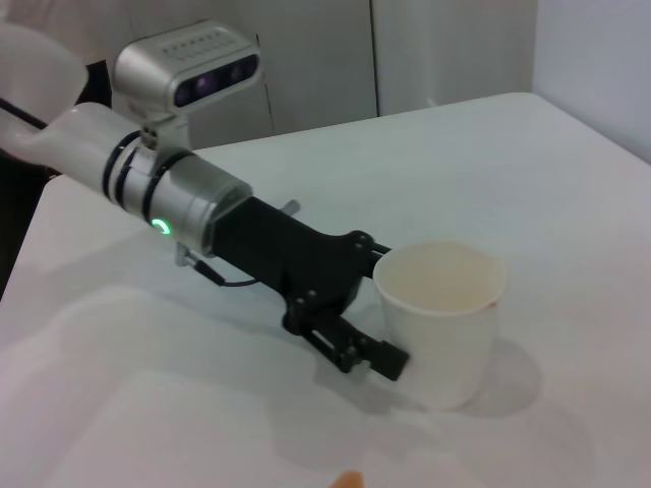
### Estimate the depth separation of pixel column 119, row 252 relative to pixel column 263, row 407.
About 16.8 centimetres further away.

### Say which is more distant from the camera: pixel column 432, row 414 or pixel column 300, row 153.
That's pixel column 300, row 153.

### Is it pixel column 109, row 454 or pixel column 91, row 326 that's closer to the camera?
The closer one is pixel column 109, row 454.

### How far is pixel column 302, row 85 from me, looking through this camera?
201.1 centimetres, roughly.

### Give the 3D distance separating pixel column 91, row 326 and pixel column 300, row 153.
Best guess: 32.7 centimetres.

